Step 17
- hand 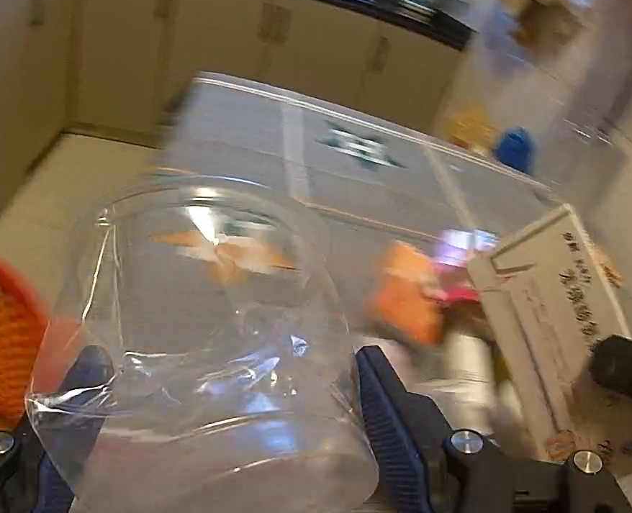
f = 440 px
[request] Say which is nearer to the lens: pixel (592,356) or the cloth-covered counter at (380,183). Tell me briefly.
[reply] The closer one is pixel (592,356).
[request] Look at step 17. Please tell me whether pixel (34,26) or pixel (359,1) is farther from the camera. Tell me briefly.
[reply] Pixel (359,1) sits farther back.
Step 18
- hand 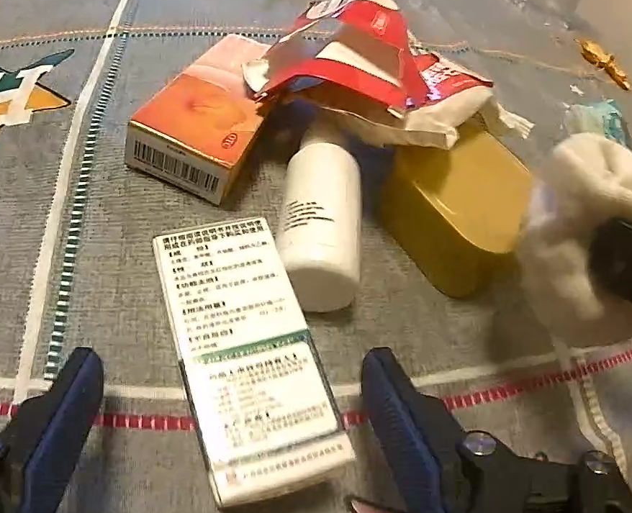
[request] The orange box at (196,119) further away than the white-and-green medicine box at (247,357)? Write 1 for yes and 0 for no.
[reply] 1
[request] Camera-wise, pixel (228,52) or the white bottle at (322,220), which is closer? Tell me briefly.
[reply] The white bottle at (322,220).
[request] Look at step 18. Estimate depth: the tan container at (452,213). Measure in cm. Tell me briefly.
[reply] Close to 15.8 centimeters.
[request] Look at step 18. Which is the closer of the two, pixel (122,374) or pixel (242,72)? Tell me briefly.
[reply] Pixel (122,374) sits closer.
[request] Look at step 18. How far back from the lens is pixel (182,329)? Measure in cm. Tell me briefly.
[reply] About 10.7 centimeters from the camera.
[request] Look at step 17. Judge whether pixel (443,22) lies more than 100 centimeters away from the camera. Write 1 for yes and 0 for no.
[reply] 1
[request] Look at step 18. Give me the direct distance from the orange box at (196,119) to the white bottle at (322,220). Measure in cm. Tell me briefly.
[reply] It comes to 7.0 centimeters.
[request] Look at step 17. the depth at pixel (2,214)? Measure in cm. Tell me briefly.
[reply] Roughly 113.9 centimeters.
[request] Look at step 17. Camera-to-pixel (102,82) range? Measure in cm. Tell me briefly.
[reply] I'd say 145.8 centimeters.
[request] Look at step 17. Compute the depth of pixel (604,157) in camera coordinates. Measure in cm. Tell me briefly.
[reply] I'd say 55.7 centimeters.
